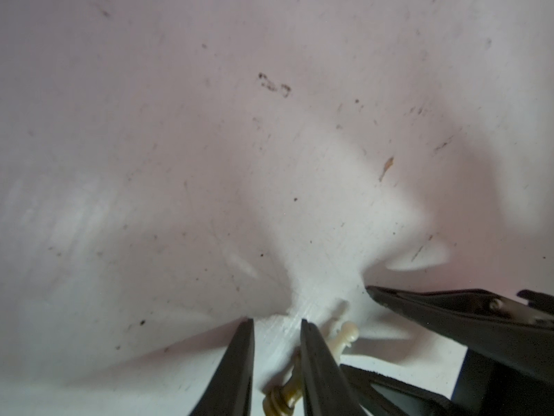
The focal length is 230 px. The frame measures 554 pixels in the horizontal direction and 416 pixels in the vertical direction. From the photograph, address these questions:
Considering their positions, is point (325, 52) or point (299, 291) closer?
point (325, 52)

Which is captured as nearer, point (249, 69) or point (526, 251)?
point (249, 69)

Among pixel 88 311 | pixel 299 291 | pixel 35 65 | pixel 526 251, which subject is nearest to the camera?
pixel 35 65

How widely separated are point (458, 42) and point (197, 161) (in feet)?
0.376

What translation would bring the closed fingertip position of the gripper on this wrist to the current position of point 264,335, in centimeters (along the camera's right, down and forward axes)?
(-0.5, 0.3, 0.6)

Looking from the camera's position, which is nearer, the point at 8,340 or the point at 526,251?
the point at 8,340

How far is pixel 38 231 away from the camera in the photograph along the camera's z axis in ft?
0.199

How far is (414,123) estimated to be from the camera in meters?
0.099

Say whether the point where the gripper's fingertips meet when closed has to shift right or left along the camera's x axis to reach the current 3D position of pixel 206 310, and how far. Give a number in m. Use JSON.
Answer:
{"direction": "left", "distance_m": 0.026}

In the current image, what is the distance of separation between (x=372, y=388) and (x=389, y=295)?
0.048 metres

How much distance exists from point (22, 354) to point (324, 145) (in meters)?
0.113

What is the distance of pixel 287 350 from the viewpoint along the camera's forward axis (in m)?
0.110

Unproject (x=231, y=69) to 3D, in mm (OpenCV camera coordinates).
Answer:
(-13, -38, 67)

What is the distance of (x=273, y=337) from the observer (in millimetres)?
105

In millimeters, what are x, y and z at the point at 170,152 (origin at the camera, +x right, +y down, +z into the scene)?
(-31, -15, 67)

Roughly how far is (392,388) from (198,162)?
15.0 centimetres

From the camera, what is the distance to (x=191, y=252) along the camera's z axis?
7.9 centimetres

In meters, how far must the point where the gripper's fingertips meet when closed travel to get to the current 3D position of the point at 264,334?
0.008

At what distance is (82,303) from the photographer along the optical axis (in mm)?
70

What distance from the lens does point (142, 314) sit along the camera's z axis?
0.078m

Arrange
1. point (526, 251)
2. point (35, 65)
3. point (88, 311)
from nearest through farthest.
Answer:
point (35, 65), point (88, 311), point (526, 251)

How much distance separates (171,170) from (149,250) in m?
0.025

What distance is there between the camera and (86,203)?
0.063 metres

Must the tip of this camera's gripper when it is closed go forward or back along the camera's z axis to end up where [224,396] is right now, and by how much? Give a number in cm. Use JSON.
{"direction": "back", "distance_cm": 3.5}

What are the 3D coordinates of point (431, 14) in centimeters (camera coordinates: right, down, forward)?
(5.9, -6.9, 8.7)

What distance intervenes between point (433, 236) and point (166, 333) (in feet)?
0.447

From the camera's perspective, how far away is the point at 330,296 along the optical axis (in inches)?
4.37
